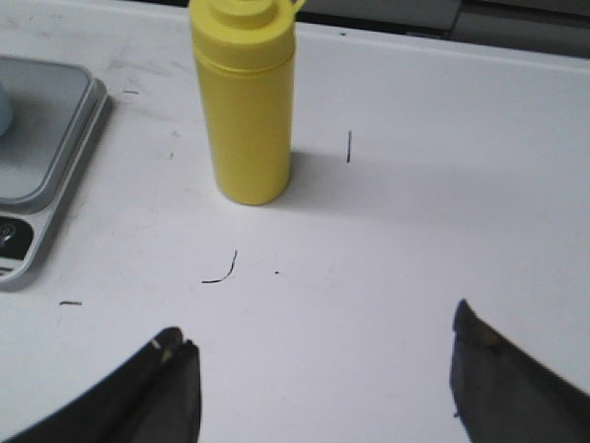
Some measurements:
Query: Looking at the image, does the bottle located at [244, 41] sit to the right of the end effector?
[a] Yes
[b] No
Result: [b]
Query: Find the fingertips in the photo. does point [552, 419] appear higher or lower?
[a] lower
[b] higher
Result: [a]
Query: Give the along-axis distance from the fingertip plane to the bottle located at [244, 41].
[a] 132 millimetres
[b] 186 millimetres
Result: [b]
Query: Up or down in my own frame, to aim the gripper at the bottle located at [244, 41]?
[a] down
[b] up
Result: [b]
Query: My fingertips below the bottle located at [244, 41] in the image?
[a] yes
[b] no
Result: [a]
